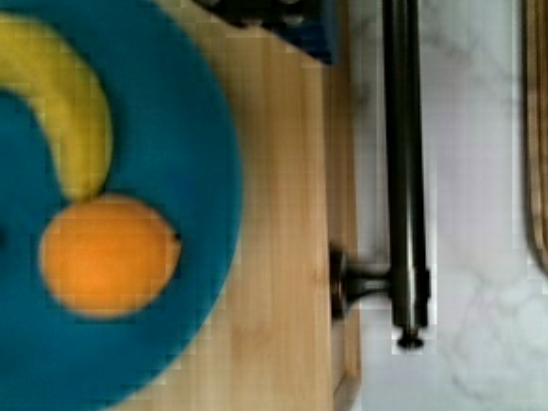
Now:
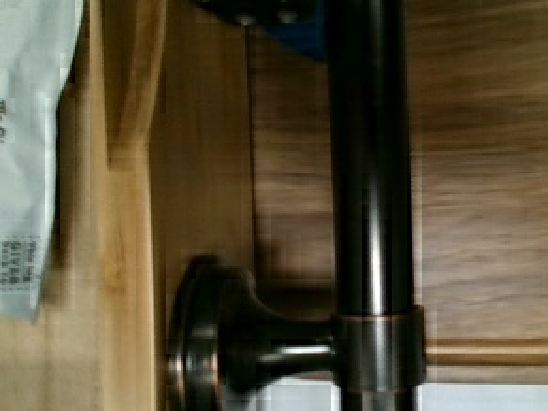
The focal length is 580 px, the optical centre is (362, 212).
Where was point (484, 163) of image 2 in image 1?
out of view
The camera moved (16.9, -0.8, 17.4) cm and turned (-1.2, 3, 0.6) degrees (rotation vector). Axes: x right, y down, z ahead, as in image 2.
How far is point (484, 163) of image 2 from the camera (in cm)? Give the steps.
Same point in image 1: out of view, so can't triangulate
Depth by eye ~ 22.0 cm
